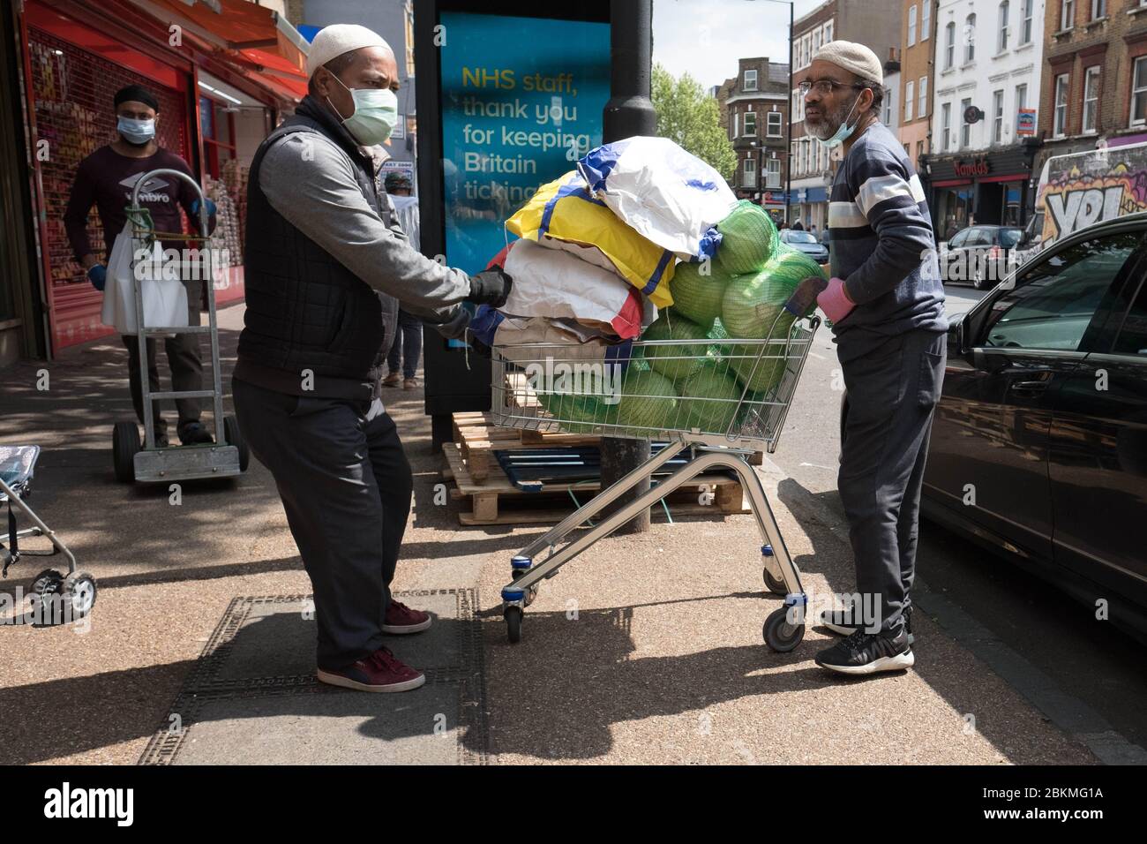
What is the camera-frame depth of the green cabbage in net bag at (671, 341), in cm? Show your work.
Edge pixels: (645, 331), (704, 364)
Real span across the view ≈ 24.4 cm
Span in pixels = √((704 - 645)² + (364 - 331)²) = 68 px
Focal length ≈ 1020 px
Distance from the camera = focal length × real span / span in pixels = 1020 × 24.4 / 68 = 366.0 cm
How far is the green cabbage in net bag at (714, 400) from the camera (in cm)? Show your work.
Edge pixels: (711, 365), (711, 433)
Real span across the view ≈ 24.1 cm
Span in pixels = 433 - 365 = 68 px
Distance from the camera = focal length × real span / span in pixels = 1020 × 24.1 / 68 = 361.5 cm
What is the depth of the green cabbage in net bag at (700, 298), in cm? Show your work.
Edge pixels: (705, 261), (705, 329)
Real span across the view ≈ 23.9 cm
Span in pixels = 329 - 261 = 68 px
Distance from the camera = focal length × real span / span in pixels = 1020 × 23.9 / 68 = 358.5 cm
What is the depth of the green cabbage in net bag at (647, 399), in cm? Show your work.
Edge pixels: (647, 370), (647, 436)
Real span across the view ≈ 23.6 cm
Span in pixels = 436 - 370 = 66 px
Distance from the camera = focal length × real span / span in pixels = 1020 × 23.6 / 66 = 364.7 cm
